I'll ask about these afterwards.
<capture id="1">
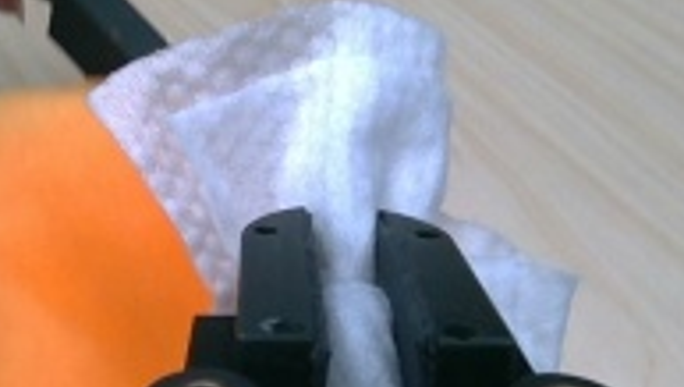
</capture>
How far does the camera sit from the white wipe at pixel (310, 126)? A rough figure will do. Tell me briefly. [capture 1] It's 0.12 m away.
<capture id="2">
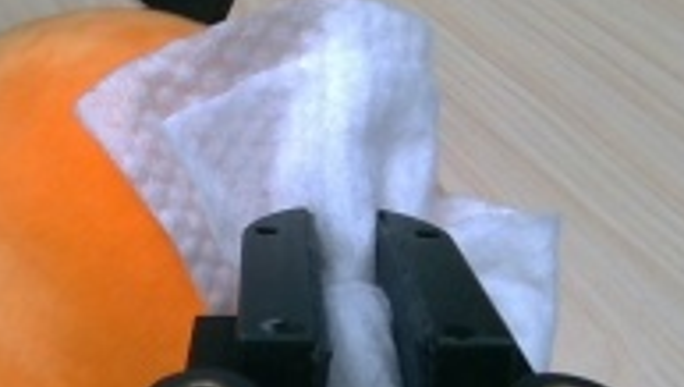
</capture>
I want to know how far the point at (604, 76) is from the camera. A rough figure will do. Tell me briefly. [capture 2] 0.31 m or so.
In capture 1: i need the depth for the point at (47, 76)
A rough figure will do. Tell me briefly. It's 0.31 m away.
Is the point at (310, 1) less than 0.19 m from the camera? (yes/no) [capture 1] No.
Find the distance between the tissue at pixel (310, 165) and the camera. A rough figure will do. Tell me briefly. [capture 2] About 0.12 m from the camera.
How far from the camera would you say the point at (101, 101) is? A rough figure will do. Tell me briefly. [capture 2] The depth is 0.12 m.
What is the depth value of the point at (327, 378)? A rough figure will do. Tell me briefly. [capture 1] Maybe 0.08 m.
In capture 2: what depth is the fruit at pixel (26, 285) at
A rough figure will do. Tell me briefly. Depth: 0.10 m.
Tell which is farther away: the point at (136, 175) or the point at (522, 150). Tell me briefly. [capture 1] The point at (522, 150) is further away.
